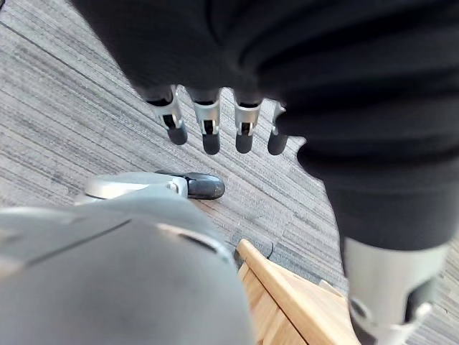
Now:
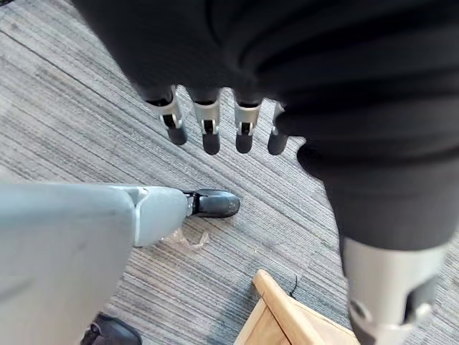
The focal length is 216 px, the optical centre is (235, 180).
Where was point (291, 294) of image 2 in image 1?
[268, 258]
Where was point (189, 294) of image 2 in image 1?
hidden
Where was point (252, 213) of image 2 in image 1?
[235, 191]
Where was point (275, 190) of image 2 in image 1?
[256, 170]
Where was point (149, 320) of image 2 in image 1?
hidden
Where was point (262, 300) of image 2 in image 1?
[245, 263]
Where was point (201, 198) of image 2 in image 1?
[190, 182]
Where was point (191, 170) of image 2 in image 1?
[179, 152]
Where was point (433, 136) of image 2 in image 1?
on the gripper
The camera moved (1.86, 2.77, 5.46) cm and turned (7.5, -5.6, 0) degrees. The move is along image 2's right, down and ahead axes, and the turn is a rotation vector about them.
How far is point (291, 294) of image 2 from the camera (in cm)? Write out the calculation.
Match in image 1: (268, 258)
Lens distortion: small
With the camera's turn undone = (268, 258) rotated by (-7.5, 5.6, 0) degrees = (293, 294)
Parallax in x = 293 - 291 = 2 px, too small to triangulate
Depth by eye ≈ 56.2 cm
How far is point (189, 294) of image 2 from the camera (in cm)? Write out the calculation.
Match in image 1: hidden, so can't triangulate
Depth by eye ≈ 52.7 cm
